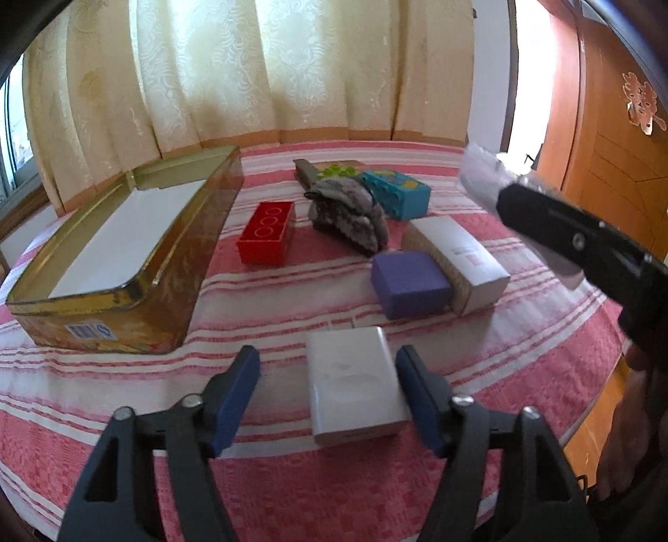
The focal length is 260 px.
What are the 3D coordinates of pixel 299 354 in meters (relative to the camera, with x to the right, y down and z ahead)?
(-0.014, 0.036, 0.127)

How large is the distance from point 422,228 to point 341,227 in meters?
0.058

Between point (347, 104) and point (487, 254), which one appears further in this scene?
point (347, 104)

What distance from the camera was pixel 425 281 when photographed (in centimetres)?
13.8

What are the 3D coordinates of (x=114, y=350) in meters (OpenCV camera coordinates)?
(-0.134, 0.042, 0.116)

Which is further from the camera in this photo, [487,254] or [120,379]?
[487,254]

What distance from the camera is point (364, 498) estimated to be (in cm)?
7.4

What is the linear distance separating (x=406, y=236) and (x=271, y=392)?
0.143 m

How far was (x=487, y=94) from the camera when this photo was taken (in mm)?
497

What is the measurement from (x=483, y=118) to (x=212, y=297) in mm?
867

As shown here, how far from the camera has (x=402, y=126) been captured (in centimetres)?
49.4

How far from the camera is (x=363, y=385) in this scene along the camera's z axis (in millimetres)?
90

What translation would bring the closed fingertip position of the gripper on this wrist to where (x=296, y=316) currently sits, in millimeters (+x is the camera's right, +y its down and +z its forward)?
(-17, -17, 15)

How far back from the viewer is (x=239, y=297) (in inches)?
6.11

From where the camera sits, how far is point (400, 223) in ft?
0.730

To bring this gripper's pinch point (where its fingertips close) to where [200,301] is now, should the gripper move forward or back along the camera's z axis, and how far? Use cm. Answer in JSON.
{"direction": "forward", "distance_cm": 2.2}

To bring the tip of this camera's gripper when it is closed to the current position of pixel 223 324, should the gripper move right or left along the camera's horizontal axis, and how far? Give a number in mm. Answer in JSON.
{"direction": "left", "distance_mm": 60}

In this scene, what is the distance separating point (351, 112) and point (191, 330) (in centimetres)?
52.7

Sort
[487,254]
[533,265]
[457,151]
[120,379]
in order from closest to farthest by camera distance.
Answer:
[120,379] < [487,254] < [533,265] < [457,151]

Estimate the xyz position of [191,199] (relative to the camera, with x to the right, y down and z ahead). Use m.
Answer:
(-0.093, -0.059, 0.151)

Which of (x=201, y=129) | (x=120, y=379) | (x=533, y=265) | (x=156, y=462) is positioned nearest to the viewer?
(x=156, y=462)

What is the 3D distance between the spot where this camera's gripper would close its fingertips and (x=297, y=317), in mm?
27

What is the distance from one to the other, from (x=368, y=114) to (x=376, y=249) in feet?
1.488

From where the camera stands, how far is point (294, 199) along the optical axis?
260 mm

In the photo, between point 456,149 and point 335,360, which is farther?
point 456,149

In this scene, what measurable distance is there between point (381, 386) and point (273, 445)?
53mm

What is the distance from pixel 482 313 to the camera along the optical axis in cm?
14.4
